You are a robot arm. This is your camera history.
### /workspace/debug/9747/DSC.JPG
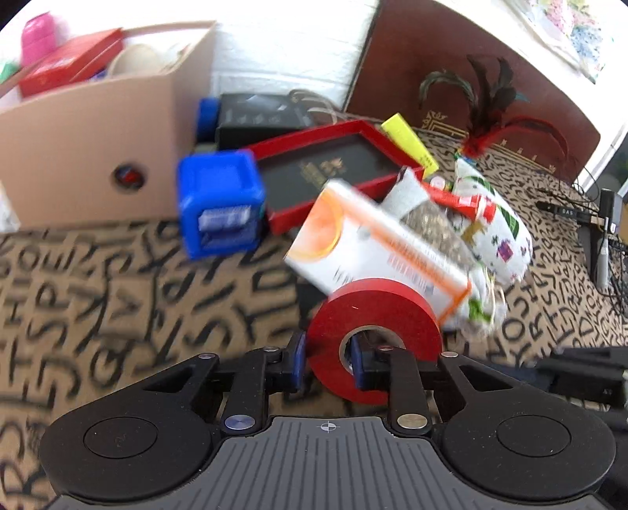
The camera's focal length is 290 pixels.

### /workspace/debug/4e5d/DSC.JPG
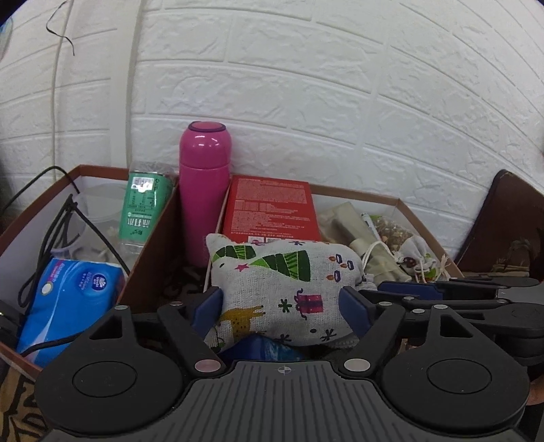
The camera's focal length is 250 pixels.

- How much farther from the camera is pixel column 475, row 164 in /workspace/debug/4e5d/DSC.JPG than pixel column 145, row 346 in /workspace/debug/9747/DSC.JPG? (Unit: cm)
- 20.8 centimetres
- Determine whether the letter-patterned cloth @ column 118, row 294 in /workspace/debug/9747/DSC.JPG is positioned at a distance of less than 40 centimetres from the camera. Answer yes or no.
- yes
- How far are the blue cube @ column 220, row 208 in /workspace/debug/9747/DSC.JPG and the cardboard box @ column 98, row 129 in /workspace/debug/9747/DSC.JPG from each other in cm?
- roughly 10.2 centimetres
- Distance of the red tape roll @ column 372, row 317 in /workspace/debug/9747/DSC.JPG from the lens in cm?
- roughly 14.0 centimetres
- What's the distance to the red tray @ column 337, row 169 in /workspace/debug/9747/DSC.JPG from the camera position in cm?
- roughly 25.0 centimetres
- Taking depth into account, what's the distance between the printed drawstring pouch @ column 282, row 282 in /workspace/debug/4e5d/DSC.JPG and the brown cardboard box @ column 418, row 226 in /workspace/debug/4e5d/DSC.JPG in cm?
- roughly 25.7 centimetres
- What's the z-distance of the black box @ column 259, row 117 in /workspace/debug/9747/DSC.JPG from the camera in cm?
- roughly 26.2 centimetres
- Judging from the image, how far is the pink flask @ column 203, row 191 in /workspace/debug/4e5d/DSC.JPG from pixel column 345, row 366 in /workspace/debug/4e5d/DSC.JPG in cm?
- roughly 26.3 centimetres
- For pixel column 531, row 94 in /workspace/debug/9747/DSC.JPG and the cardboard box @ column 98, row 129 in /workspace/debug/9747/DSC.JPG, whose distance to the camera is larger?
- pixel column 531, row 94 in /workspace/debug/9747/DSC.JPG
